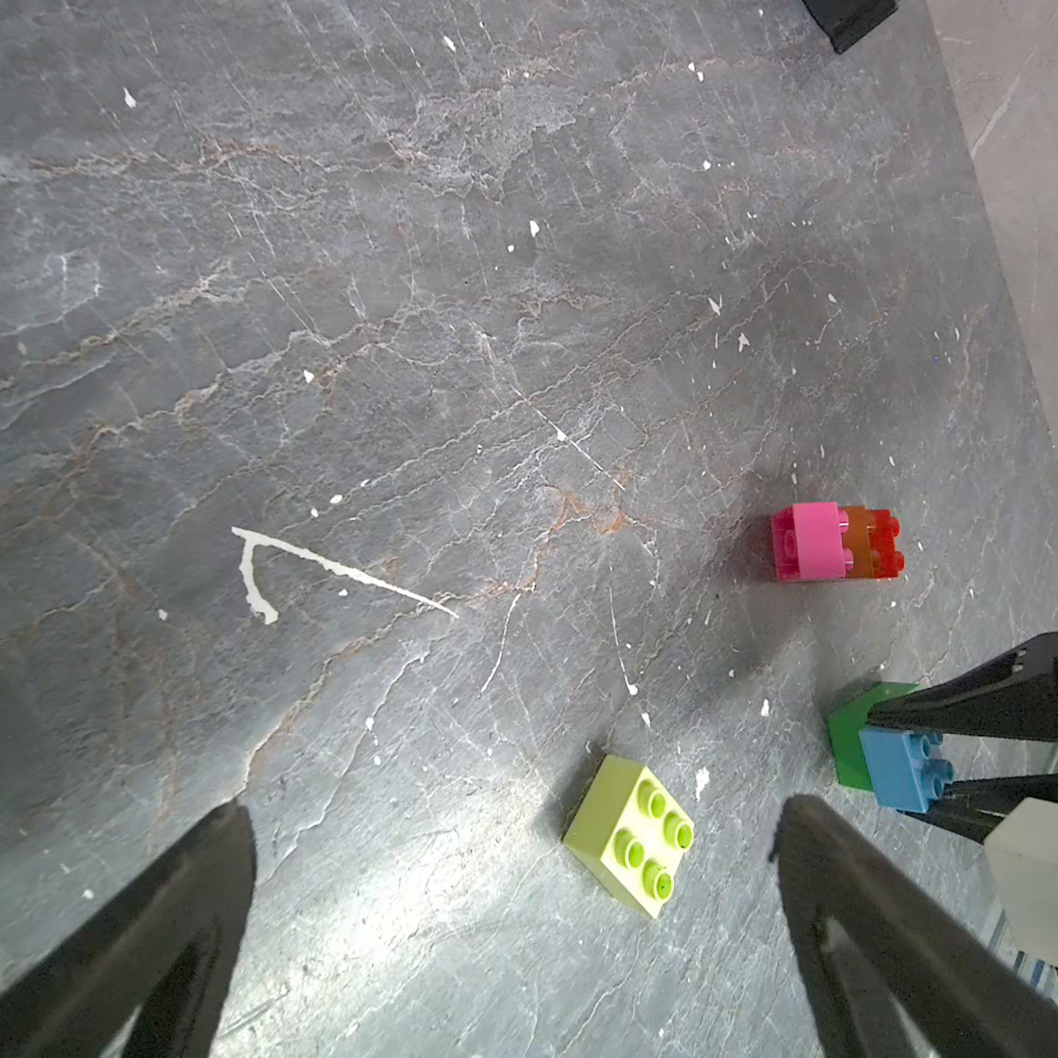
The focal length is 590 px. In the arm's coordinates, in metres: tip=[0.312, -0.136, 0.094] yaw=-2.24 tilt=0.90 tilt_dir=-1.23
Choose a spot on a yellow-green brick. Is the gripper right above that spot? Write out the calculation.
Yellow-green brick: pixel (632, 847)
Going straight down, the gripper lands at: (351, 771)
Offset right in the picture ≈ 0.087 m
Offset up in the picture ≈ -0.026 m
Picture right, in the arm's axes = (cos(yaw), sin(yaw)) = (cos(-2.24), sin(-2.24)) = (-0.620, -0.784)
Picture up, in the arm's axes = (-sin(yaw), cos(yaw)) = (0.784, -0.620)
Move = offset right · picture right + offset up · picture up = 0.087 · (-0.620, -0.784) + (-0.026) · (0.784, -0.620) = (-0.074, -0.052) m
New position = tip + move = (0.312, -0.136) + (-0.074, -0.052) = (0.238, -0.188) m
Length of the move = √((-0.074)² + (-0.052)²) = 0.090 m
Lined up (within 0.02 m)? 0.090 ≥ 0.02, so no
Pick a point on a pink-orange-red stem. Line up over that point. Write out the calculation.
Pink-orange-red stem: pixel (836, 542)
Going straight down, the gripper lands at: (351, 771)
Offset right in the picture ≈ 0.200 m
Offset up in the picture ≈ 0.075 m
Picture right, in the arm's axes = (cos(yaw), sin(yaw)) = (cos(-2.24), sin(-2.24)) = (-0.620, -0.784)
Picture up, in the arm's axes = (-sin(yaw), cos(yaw)) = (0.784, -0.620)
Move = offset right · picture right + offset up · picture up = 0.200 · (-0.620, -0.784) + 0.075 · (0.784, -0.620) = (-0.065, -0.203) m
New position = tip + move = (0.312, -0.136) + (-0.065, -0.203) = (0.247, -0.339) m
Length of the move = √((-0.065)² + (-0.203)²) = 0.213 m
Already lined up (within 0.02 m)? 0.213 ≥ 0.02, so no
